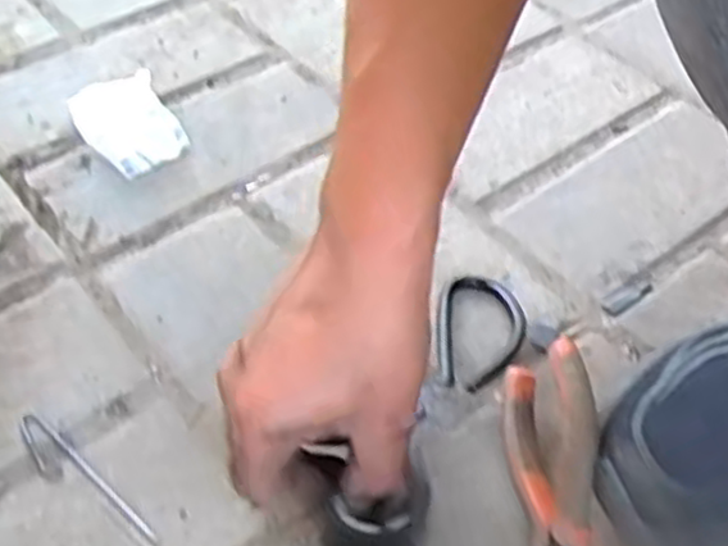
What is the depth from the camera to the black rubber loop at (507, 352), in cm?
45.6
